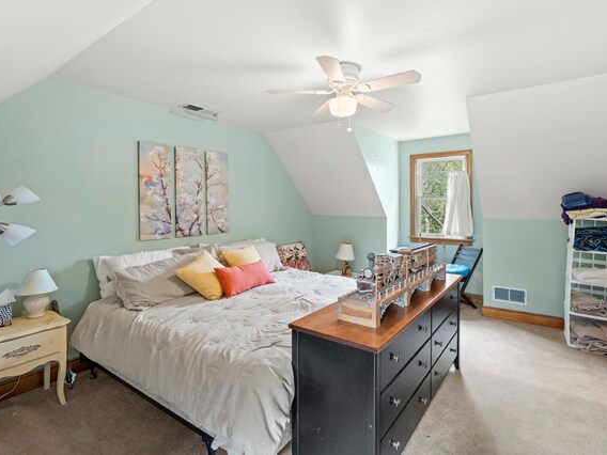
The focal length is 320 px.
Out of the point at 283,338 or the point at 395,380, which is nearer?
the point at 395,380

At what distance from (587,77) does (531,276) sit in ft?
7.02

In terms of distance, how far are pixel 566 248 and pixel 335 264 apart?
2.95 meters

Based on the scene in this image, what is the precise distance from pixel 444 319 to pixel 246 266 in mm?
1762

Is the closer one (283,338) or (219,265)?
(283,338)

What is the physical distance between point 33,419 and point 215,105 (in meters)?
2.83

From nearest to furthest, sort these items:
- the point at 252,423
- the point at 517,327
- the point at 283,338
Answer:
the point at 252,423 < the point at 283,338 < the point at 517,327

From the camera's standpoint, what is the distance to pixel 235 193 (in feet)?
13.2

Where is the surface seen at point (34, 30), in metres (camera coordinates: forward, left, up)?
(1.26, 1.02, 0.75)

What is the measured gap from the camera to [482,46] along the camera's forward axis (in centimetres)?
203

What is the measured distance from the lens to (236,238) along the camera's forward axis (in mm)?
4071

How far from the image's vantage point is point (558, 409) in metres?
2.15

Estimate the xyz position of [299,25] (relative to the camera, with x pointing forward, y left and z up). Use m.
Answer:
(1.81, 0.02, 1.13)

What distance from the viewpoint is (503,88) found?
8.88 feet

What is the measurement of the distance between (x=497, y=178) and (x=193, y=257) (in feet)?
10.7

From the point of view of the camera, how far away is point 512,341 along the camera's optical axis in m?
3.22

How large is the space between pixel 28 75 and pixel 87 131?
3.08ft

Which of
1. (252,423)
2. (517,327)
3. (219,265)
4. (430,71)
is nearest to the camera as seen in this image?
(252,423)

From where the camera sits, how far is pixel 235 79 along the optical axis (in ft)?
8.50

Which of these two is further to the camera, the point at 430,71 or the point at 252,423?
the point at 430,71

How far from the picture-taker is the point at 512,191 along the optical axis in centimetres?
353

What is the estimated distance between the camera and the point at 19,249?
2.50m

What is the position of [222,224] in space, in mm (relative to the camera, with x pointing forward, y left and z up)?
(3879, 955, 32)
